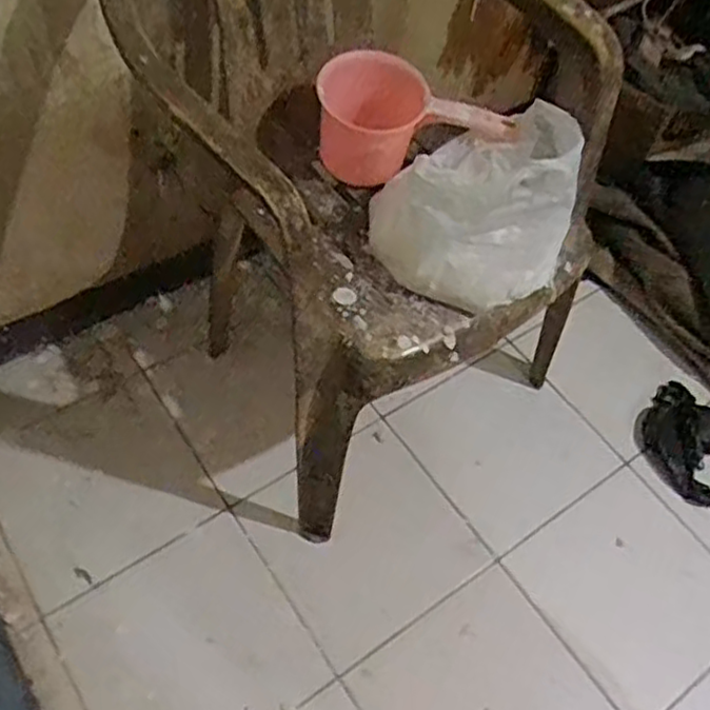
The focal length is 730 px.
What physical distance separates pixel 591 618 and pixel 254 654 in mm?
535

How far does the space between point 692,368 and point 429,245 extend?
807 millimetres

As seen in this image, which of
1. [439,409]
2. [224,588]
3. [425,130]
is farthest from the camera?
[439,409]

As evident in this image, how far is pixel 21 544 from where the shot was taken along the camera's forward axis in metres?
1.125

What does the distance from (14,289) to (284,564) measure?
0.632m

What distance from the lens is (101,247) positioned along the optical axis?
49.00 inches

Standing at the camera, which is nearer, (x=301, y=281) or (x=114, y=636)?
(x=301, y=281)

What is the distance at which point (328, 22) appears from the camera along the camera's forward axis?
1021 millimetres

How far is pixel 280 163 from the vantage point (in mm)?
1019

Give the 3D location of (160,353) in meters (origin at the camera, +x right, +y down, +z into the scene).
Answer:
(-0.356, -0.003, 1.345)

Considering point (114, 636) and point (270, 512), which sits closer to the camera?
point (114, 636)

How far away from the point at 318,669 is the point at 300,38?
887 mm

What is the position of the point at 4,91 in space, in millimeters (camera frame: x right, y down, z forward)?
(-459, -346, 961)

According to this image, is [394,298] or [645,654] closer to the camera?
[394,298]

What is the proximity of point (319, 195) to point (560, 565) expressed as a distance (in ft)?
2.335

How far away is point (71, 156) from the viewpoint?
1107mm

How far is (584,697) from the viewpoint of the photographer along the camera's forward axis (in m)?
1.083

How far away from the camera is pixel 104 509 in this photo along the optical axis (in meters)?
1.167

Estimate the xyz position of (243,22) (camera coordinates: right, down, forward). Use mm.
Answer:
(-144, -430, 950)

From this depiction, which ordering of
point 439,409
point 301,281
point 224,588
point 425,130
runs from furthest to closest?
point 439,409
point 224,588
point 425,130
point 301,281

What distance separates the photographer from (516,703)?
1.070 metres

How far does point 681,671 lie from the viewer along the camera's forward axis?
3.748 feet

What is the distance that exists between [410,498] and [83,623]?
1.752 feet
